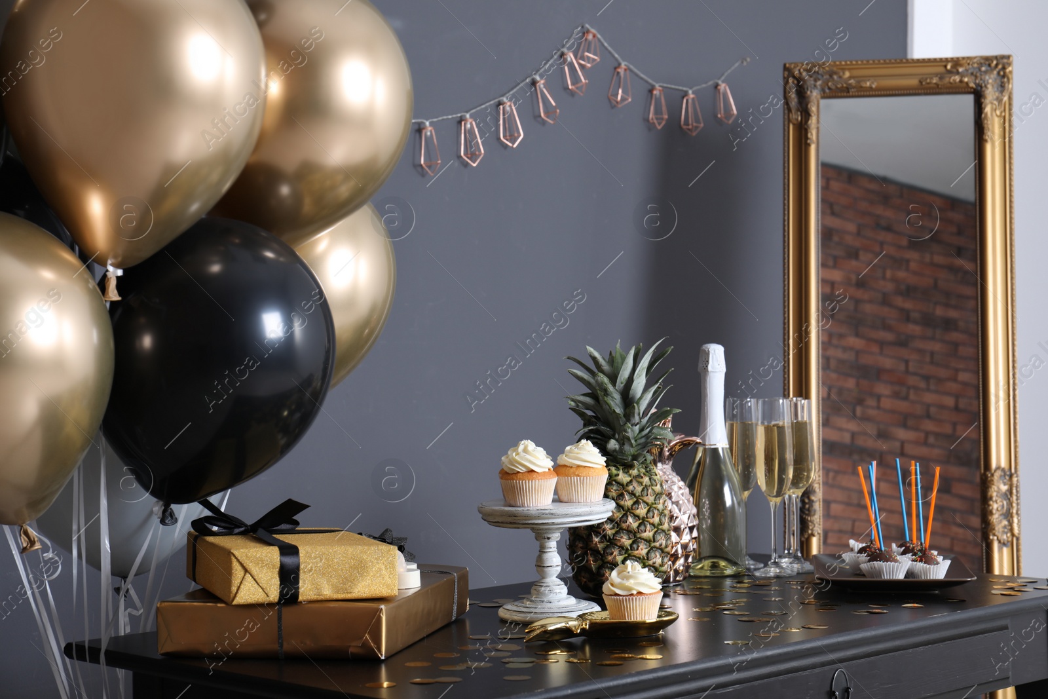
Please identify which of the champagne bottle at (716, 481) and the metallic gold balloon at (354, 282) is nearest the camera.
the metallic gold balloon
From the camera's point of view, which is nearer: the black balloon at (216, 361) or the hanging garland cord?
the black balloon
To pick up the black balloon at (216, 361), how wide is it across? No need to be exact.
0.3m
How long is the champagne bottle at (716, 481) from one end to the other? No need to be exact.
0.3m
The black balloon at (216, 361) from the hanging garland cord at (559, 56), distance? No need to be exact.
1.2m
